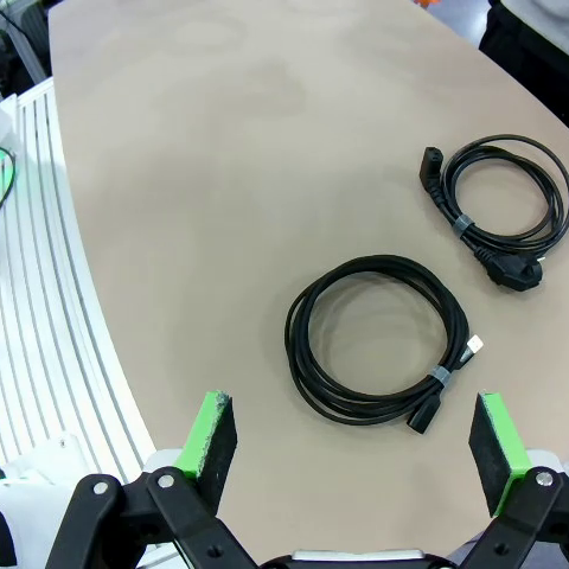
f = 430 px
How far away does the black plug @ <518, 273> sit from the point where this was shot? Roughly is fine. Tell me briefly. Somewhere near 15 inches.
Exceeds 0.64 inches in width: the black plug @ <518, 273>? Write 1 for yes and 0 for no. 1
